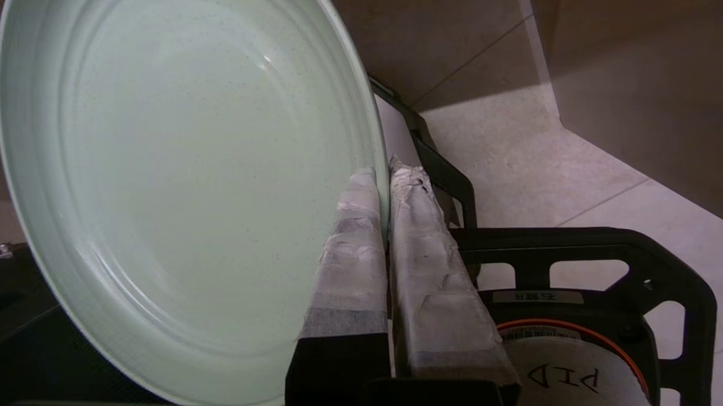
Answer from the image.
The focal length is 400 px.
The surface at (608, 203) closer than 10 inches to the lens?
No
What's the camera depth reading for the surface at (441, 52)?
Roughly 28.4 inches
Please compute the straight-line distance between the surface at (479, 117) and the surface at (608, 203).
Roughly 10.6 inches
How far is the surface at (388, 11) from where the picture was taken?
Roughly 28.7 inches
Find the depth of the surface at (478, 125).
Roughly 29.1 inches
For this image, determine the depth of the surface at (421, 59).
Roughly 29.0 inches
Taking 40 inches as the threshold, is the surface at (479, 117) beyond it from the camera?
No
